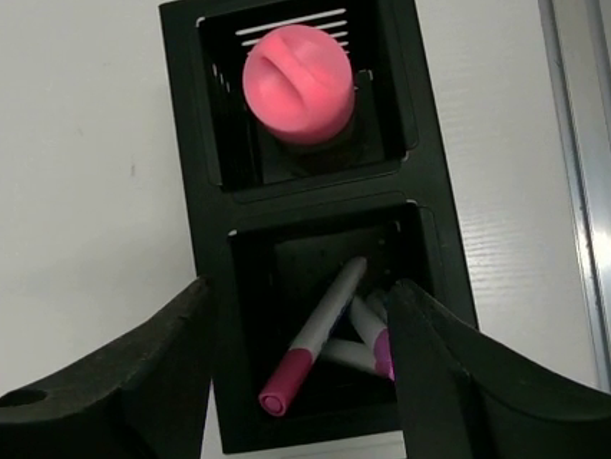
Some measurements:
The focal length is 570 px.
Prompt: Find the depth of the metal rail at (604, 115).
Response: Looks like 357mm.

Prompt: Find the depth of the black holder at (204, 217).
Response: Looks like 229mm.

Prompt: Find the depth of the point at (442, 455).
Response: Looks like 91mm.

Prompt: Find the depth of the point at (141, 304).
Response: Looks like 362mm.

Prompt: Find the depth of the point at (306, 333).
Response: Looks like 244mm.

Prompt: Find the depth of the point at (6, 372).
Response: Looks like 368mm.

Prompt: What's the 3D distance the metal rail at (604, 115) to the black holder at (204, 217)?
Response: Around 276mm, point to point.

